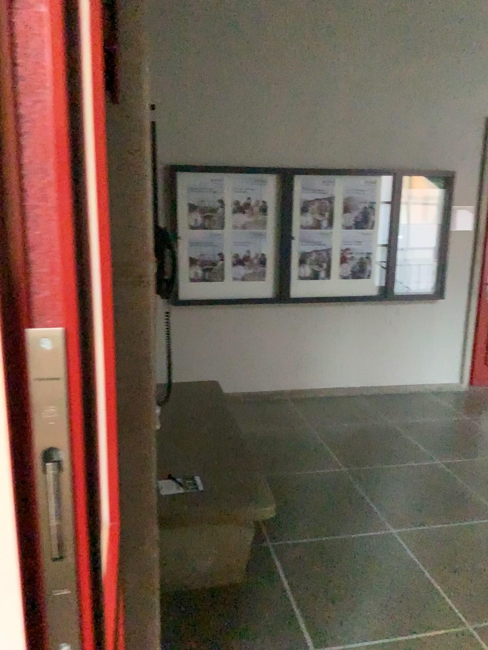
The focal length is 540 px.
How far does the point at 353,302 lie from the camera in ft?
15.8

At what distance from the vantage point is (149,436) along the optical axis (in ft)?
3.75

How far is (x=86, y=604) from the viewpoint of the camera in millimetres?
561

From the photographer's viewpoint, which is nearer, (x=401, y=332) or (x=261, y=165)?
(x=261, y=165)

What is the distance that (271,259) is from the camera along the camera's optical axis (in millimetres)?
4598

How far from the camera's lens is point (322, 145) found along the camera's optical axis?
4488 millimetres

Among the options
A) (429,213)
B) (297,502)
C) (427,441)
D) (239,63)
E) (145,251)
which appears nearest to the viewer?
(145,251)

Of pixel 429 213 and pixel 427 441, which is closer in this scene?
pixel 427 441

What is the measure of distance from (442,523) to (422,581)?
21.3 inches

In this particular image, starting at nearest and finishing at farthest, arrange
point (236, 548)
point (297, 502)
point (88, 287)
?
1. point (88, 287)
2. point (236, 548)
3. point (297, 502)

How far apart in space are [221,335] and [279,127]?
1784mm

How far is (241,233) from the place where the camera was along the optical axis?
4504 mm

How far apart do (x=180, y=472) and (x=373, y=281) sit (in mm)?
2906

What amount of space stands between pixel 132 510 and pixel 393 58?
4.41 metres

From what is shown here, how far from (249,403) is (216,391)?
98cm

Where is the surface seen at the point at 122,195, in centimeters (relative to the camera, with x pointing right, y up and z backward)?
(-23, 23, -101)

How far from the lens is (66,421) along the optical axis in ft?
1.59

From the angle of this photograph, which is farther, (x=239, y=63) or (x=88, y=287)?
(x=239, y=63)

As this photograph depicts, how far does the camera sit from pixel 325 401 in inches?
188

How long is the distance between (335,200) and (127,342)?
3822mm

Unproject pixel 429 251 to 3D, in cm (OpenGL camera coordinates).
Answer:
(167, 59, -484)

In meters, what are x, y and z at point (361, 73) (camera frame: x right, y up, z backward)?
(0.96, 2.00, -4.43)

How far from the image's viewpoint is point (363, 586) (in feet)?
8.00
